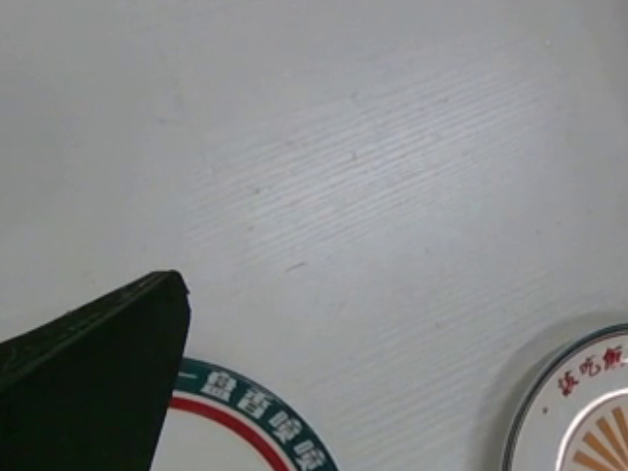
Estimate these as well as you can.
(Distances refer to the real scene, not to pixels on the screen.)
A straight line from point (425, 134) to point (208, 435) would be 19.1 centimeters long.
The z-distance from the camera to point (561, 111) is 43.5 centimeters.
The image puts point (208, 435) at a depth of 36.8 centimeters.
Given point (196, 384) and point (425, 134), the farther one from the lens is point (425, 134).
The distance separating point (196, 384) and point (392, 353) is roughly 9.9 centimeters.
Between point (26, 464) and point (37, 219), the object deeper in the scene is point (37, 219).
